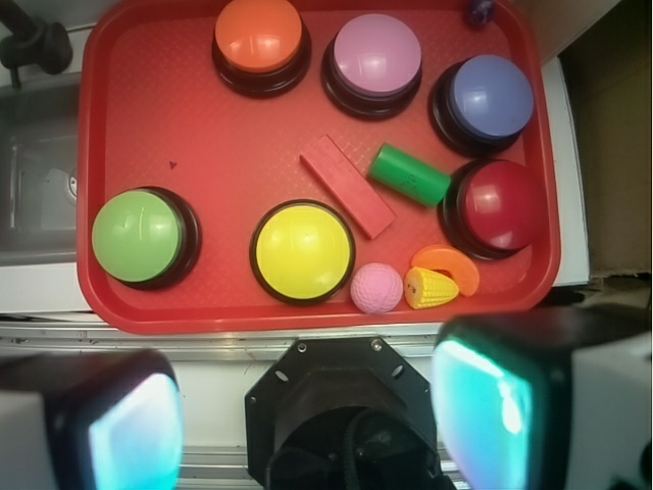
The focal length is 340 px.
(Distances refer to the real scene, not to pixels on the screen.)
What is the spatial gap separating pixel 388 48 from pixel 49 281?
1.157 feet

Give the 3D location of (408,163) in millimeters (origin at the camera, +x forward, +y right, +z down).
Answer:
(261, 77, -67)

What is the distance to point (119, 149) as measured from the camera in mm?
290

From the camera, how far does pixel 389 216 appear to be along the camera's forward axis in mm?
277

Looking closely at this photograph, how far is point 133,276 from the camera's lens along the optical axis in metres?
0.258

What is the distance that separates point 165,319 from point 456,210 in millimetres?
257

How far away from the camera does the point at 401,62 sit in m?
0.260

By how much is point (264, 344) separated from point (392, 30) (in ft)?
0.913

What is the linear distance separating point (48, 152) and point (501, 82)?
40.2cm

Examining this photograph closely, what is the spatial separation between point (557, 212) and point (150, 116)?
14.45 inches

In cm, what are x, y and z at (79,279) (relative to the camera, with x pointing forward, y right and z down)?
(27.6, -19.7, 2.5)

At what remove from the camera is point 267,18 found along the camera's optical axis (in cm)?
26.2

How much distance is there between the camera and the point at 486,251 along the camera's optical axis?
27.4 cm

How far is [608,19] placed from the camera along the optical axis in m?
0.254

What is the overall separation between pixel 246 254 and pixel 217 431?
6.08 inches

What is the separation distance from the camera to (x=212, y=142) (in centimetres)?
29.3

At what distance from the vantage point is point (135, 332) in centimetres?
27.7

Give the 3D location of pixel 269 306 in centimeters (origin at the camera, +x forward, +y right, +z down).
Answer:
(28.8, -3.4, 4.9)
